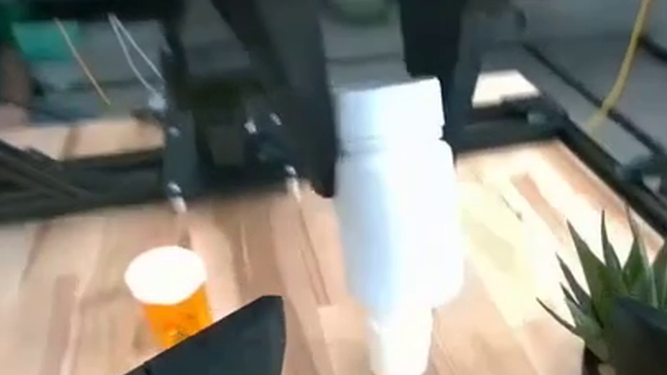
camera depth of the point at 137,231 (millimeters):
496
camera-nearest of the point at 541,240 and the point at 106,13:
point at 541,240
estimated depth of the point at 506,331 (millimeters):
375
camera-nearest of the point at 186,247 and the point at 565,73:
point at 186,247
